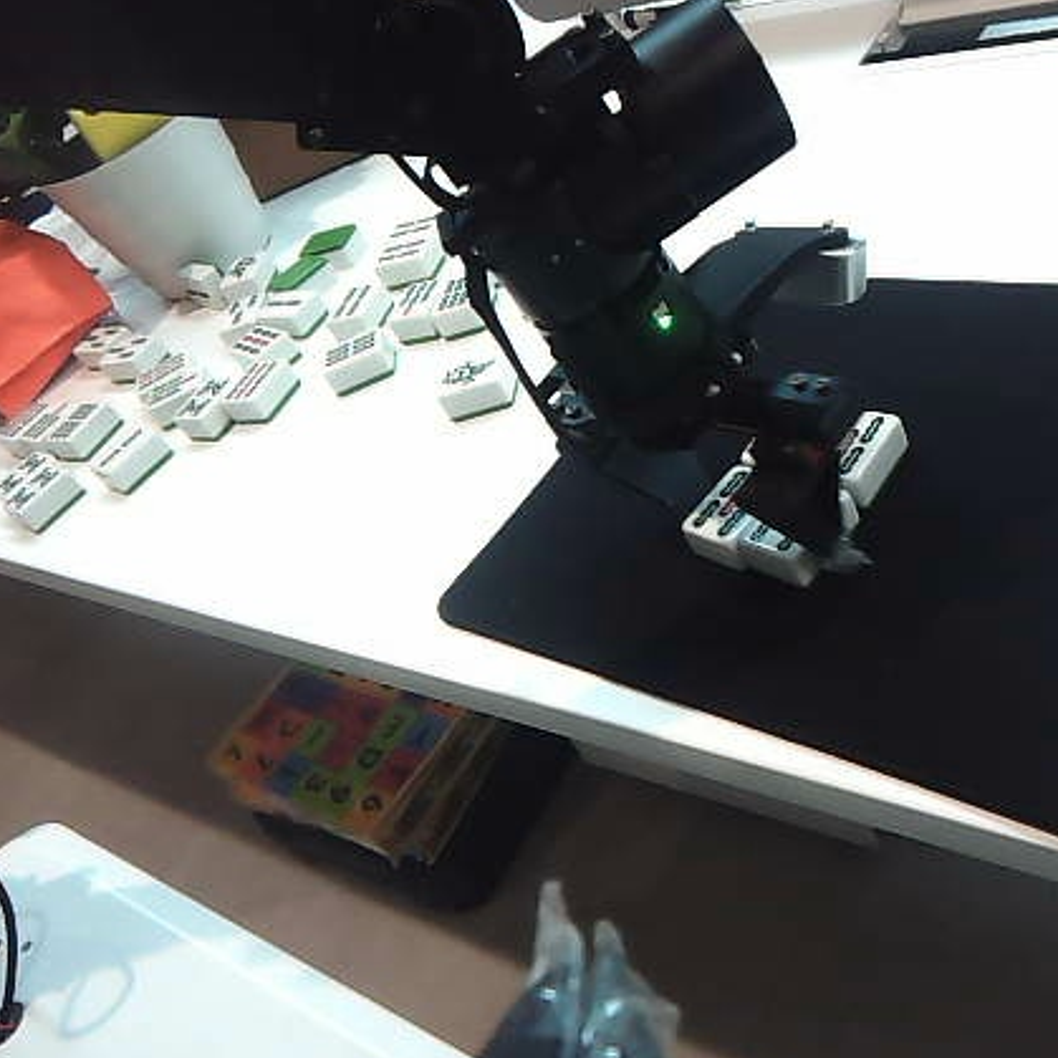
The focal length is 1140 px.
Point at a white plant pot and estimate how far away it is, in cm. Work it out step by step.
Pixel: (167, 203)
Edges: (106, 244), (243, 173)
Size in pixels = √((243 − 106)² + (244 − 173)²) = 154 px
Physical size ≈ 12.8 cm
Depth = focal length × physical size ÷ size in pixels = 1140 × 12.8 ÷ 154 = 94.8 cm
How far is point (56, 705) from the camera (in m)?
2.023
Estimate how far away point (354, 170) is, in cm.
110.5
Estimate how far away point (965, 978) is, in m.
1.148
